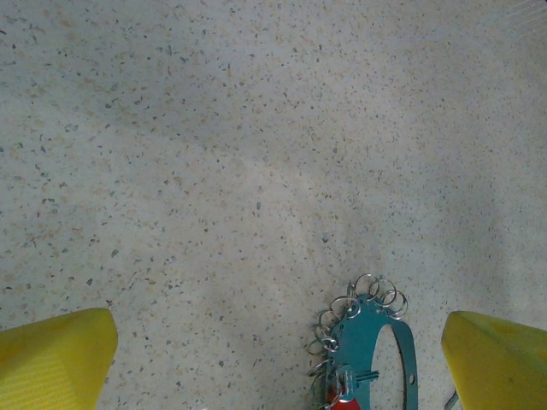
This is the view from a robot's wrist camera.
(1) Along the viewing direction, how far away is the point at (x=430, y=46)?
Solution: ~34.9 centimetres
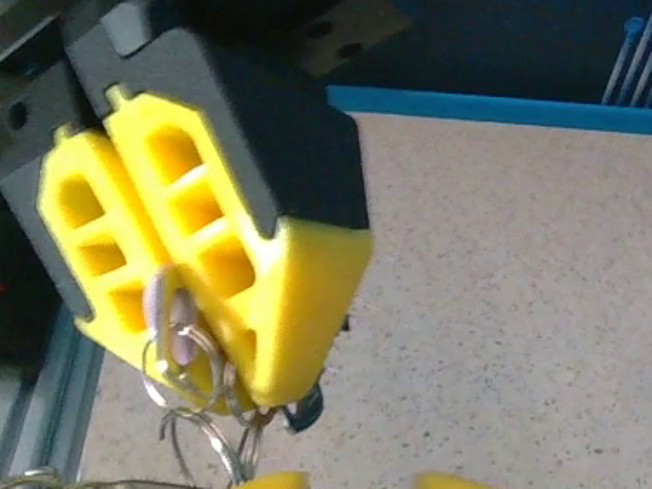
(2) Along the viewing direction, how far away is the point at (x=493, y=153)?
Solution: ~65.4 centimetres
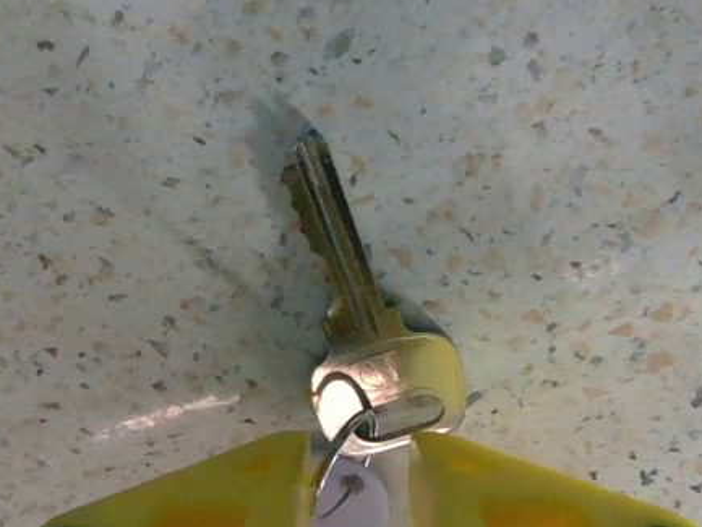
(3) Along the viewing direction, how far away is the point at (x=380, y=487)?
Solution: ~11.0 centimetres
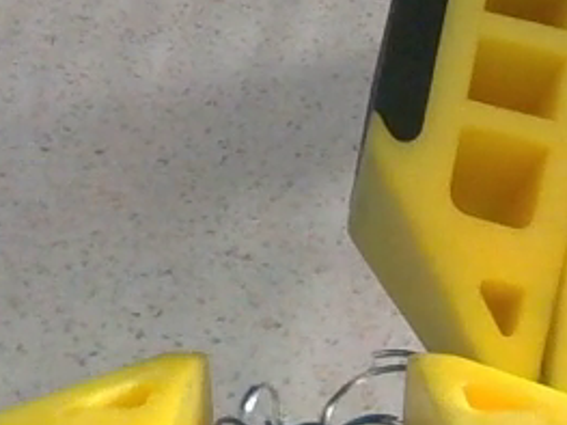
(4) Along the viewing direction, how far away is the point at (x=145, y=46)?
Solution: ~48.1 centimetres
